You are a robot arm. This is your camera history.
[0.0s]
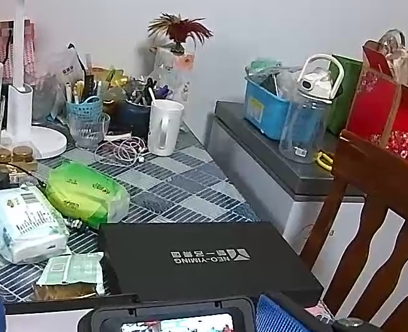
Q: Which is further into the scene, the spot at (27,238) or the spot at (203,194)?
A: the spot at (203,194)
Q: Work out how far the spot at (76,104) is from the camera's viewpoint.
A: about 1118 mm
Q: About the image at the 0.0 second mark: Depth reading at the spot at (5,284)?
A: about 608 mm
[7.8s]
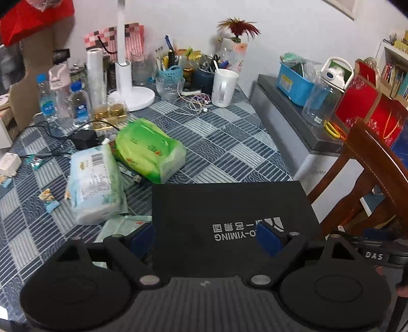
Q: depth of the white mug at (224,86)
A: about 551 mm
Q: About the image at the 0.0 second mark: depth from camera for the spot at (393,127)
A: about 1107 mm
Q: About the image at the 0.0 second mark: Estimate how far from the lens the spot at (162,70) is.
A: about 1254 mm
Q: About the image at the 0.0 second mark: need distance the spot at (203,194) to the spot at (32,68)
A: about 575 mm
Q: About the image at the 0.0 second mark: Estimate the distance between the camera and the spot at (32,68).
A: about 1164 mm
